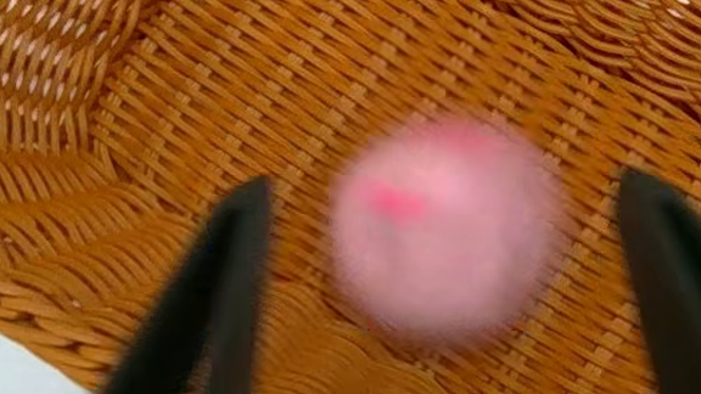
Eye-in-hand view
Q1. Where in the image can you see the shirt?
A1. I can't find the shirt in this picture.

Q2. How far is point column 673, row 116 from me, looking through this camera?
A2. 259 millimetres.

